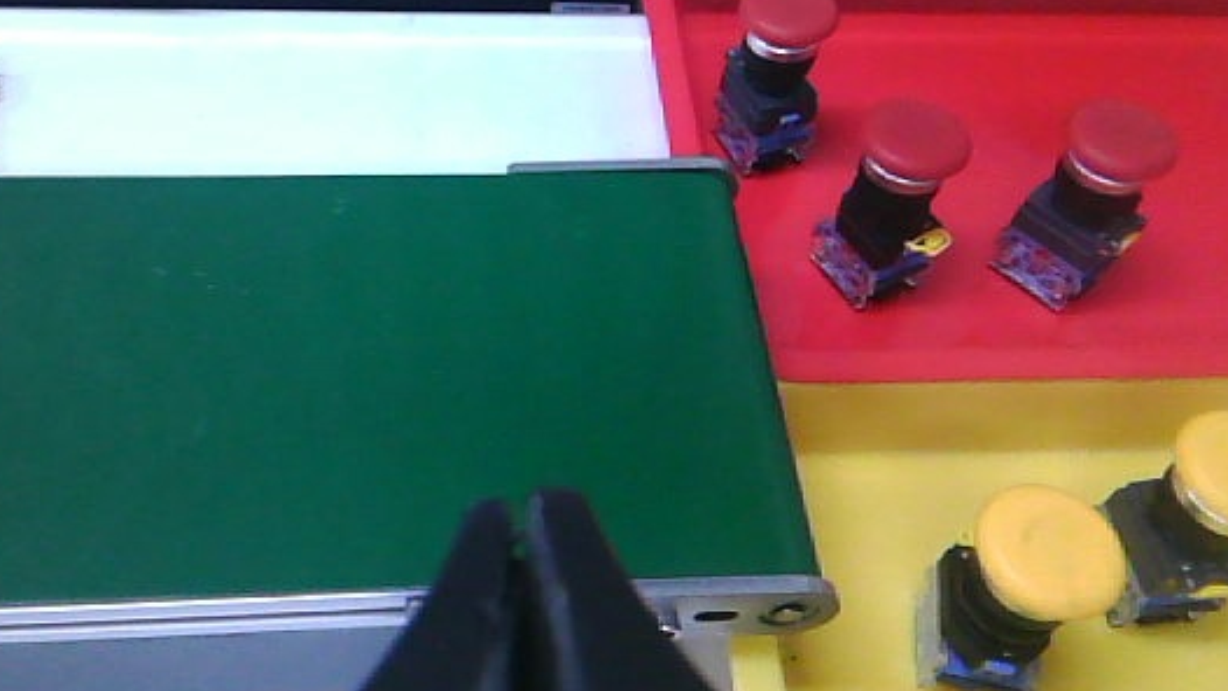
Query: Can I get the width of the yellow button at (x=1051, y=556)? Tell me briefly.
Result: The yellow button at (x=1051, y=556) is roughly 36 mm across.
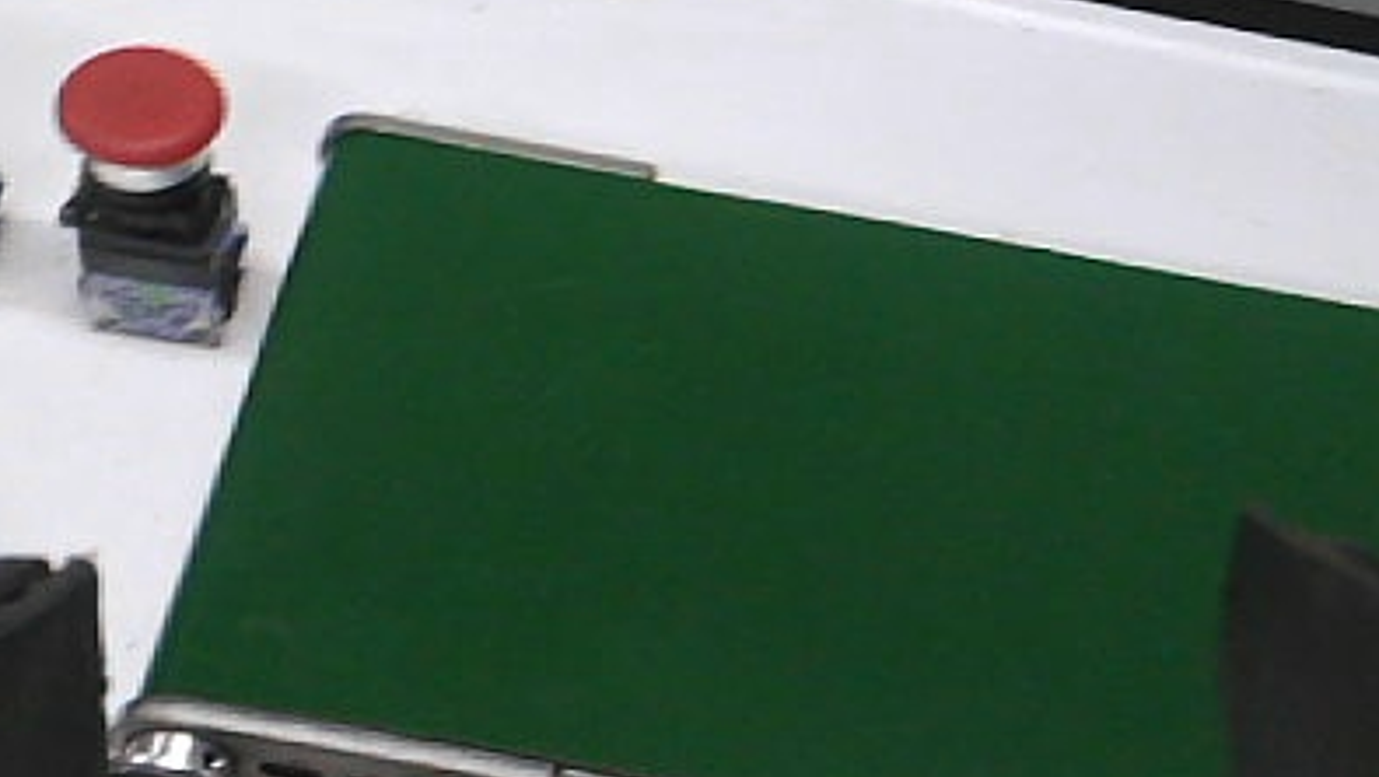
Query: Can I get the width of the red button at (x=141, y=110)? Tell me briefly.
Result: The red button at (x=141, y=110) is roughly 37 mm across.
